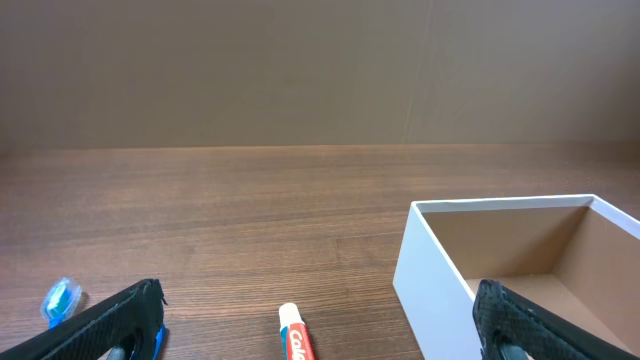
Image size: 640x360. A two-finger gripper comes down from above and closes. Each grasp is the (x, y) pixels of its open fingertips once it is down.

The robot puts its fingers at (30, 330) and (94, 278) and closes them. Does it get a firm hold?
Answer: Yes

